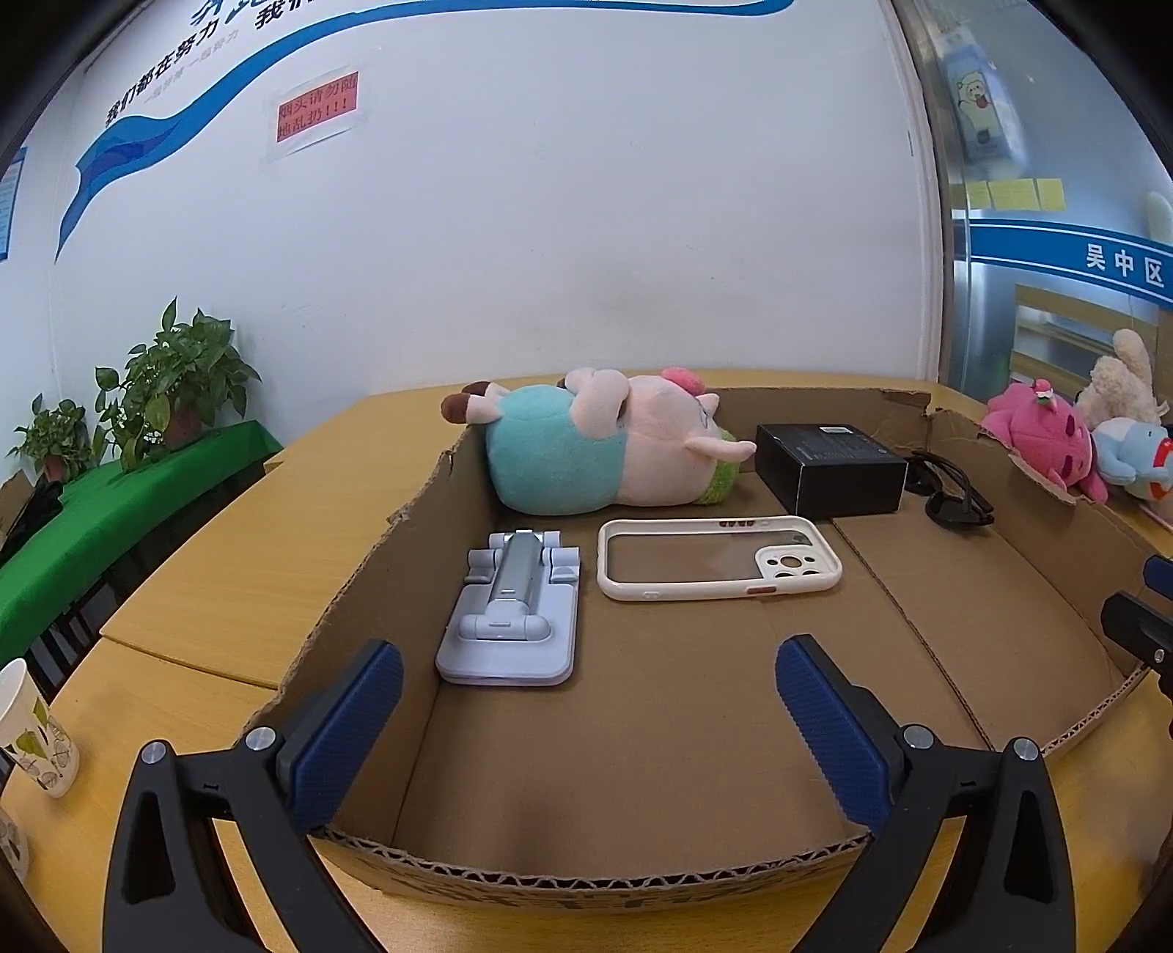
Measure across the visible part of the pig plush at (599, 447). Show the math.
Physical span ≈ 9.6 cm
Edge pixels: (593, 369), (604, 506)
Apparent span = √((604 − 593)² + (506 − 369)²) = 137 px
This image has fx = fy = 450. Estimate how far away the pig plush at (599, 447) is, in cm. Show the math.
Distance from the camera = focal length × physical span / apparent span = 450 × 9.6 / 137 = 31.5 cm
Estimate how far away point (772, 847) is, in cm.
11.8
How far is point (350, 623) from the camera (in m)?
0.133
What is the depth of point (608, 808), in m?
0.142
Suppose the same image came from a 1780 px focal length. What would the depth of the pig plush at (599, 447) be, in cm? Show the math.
Distance from the camera = focal length × physical span / apparent span = 1780 × 9.6 / 137 = 124.7 cm
